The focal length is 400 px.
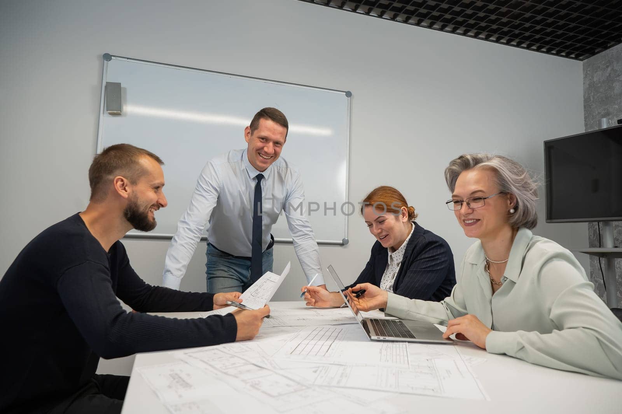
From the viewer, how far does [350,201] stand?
3.29 meters

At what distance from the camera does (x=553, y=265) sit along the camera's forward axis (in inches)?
41.4

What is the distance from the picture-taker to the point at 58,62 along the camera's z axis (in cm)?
267

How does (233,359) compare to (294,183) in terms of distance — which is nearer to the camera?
(233,359)

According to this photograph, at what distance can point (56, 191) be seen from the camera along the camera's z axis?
261 centimetres

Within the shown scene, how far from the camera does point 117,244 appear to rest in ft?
4.45

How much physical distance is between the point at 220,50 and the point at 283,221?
137 cm

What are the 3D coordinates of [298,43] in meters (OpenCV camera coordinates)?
(-0.10, -1.31, 3.21)

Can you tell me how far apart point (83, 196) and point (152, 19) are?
53.0 inches

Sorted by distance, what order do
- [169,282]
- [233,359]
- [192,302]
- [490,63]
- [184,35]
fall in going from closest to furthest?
[233,359] → [192,302] → [169,282] → [184,35] → [490,63]

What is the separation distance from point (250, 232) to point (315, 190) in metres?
0.85

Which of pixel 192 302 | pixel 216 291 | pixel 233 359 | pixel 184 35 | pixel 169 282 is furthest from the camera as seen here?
pixel 184 35

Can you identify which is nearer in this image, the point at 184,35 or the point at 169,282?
the point at 169,282

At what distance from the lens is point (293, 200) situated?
8.54ft

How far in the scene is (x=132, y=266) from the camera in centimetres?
274

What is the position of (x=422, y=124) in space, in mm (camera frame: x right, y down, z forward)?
(993, -731, 3572)

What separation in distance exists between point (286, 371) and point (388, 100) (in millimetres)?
2997

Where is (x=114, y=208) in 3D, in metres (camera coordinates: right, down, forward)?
(-0.57, 0.00, 1.15)

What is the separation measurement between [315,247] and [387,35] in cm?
209

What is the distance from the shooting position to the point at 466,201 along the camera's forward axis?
135cm

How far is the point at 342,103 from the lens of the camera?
3314 millimetres

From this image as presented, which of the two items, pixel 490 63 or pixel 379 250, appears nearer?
pixel 379 250

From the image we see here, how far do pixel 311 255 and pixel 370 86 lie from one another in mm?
1700
